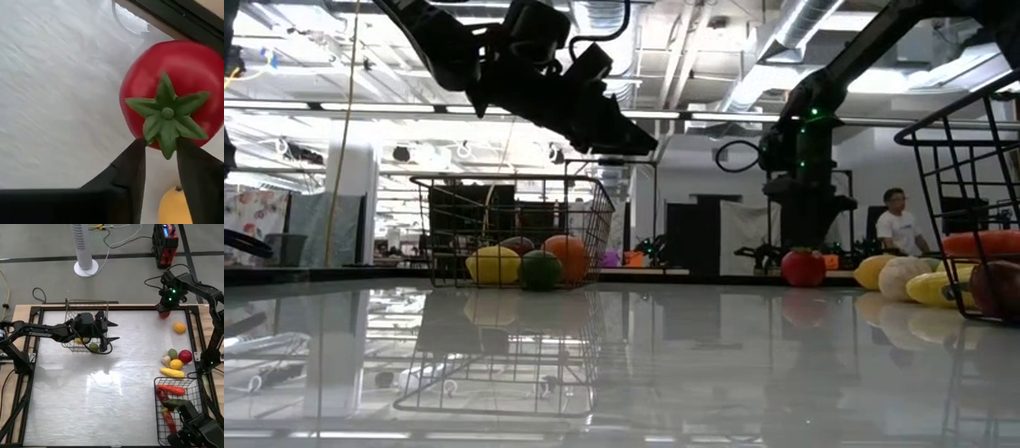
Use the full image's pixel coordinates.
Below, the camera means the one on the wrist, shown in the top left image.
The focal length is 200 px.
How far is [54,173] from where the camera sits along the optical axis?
21.9cm

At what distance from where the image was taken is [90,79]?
17.8 cm

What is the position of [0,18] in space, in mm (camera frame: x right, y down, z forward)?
(-90, -77, 180)

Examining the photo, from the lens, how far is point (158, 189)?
196 millimetres

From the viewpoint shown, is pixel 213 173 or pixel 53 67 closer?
pixel 213 173

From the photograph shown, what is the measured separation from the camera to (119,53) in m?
0.165

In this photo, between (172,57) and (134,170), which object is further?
(172,57)

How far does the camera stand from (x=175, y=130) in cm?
9.6

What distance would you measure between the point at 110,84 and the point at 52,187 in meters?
0.131

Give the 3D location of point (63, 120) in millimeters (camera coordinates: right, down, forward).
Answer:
(-45, 8, 197)

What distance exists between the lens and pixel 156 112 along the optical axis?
0.098 m

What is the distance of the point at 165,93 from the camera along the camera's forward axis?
9.5cm

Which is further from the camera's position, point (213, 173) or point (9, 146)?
point (9, 146)

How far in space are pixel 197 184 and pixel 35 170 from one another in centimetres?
19.2

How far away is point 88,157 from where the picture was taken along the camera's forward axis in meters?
0.203

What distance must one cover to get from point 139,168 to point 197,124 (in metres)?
0.039

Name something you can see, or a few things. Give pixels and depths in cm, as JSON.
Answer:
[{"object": "red tomato", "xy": [177, 88], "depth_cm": 10.1}]

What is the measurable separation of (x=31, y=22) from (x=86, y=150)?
0.394ft
